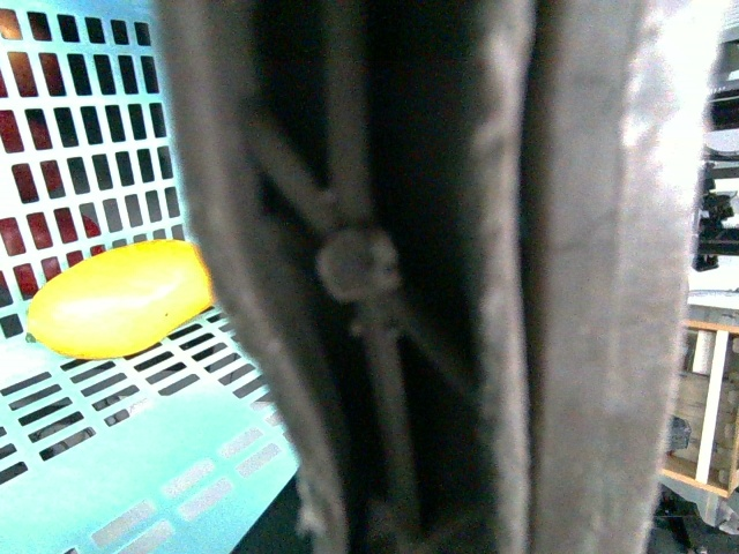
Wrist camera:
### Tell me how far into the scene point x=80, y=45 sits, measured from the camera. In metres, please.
0.24

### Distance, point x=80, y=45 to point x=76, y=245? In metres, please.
0.11

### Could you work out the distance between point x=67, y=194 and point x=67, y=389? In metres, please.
0.11

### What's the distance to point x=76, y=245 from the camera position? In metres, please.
0.27

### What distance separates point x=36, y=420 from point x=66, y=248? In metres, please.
0.10

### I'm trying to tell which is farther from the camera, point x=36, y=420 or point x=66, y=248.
point x=66, y=248

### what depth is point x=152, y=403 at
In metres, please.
0.24

